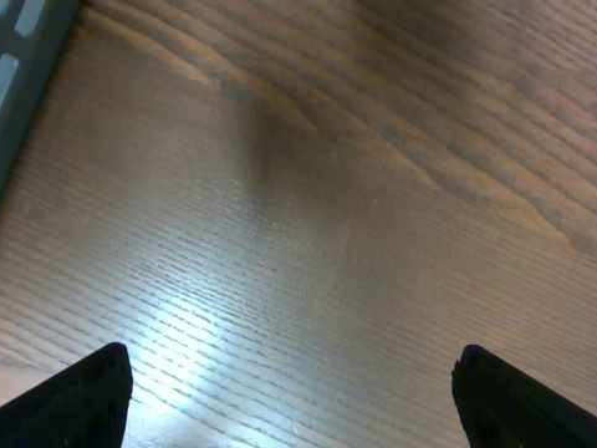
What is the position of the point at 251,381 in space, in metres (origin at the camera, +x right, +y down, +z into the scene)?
(-0.027, 0.091, 0.233)

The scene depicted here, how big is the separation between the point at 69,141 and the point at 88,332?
10.7 centimetres

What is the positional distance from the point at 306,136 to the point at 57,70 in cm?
13.8

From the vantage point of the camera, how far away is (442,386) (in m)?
0.241

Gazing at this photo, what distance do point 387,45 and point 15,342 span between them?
0.266m

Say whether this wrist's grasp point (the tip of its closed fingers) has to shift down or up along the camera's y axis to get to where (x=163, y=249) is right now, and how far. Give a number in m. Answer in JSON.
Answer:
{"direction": "up", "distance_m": 0.020}

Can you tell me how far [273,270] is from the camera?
22.8cm

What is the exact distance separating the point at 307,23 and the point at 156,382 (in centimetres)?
21.9

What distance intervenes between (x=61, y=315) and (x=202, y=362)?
83 mm

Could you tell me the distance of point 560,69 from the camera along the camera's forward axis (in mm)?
231

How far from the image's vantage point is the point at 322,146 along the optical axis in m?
0.225

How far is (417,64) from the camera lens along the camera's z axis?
8.86 inches

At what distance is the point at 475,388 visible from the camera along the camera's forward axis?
0.086 m

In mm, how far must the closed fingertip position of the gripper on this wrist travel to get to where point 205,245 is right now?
140

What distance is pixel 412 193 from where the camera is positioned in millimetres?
231

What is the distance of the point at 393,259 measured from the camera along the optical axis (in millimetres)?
233

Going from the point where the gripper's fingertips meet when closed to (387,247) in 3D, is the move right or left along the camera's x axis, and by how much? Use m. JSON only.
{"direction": "right", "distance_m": 0.054}

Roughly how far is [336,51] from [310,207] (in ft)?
0.283

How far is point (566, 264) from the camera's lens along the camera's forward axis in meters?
0.240

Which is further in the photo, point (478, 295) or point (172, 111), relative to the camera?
point (478, 295)

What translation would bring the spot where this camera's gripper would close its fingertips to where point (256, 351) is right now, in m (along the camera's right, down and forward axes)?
(-0.021, 0.039, 0.137)

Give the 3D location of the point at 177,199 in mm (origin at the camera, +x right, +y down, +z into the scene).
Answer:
(-67, -13, 222)

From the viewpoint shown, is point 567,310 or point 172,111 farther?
point 567,310

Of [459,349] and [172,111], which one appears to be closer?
[172,111]

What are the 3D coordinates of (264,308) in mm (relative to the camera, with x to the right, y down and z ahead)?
(-20, 48, 230)
